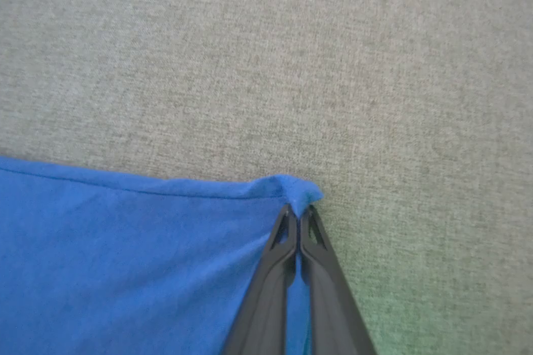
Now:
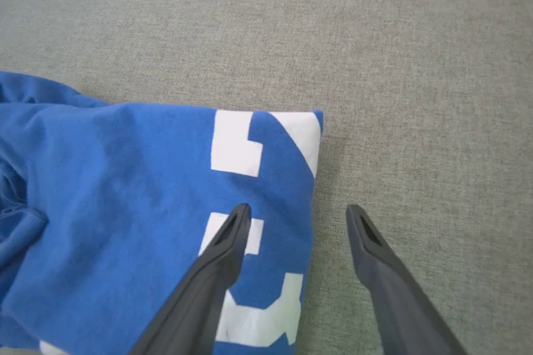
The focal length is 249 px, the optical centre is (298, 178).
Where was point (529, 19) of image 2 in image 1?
[345, 137]
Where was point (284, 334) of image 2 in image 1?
out of view
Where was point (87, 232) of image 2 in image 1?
out of view
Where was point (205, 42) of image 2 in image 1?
out of view
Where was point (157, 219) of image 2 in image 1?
out of view
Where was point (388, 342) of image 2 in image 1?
on the gripper
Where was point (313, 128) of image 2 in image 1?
moved
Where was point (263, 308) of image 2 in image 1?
out of view
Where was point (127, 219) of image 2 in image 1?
out of view
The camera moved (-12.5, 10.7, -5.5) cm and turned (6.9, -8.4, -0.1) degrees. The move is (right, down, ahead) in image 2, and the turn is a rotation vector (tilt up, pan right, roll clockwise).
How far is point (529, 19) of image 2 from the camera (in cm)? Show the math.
Same point in image 1: (345, 137)
Lens distortion: too large to triangulate
Depth by eye ~ 16.5 cm
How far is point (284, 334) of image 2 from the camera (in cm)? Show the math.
Same point in image 1: out of view, so can't triangulate
Depth by eye ~ 11.1 cm
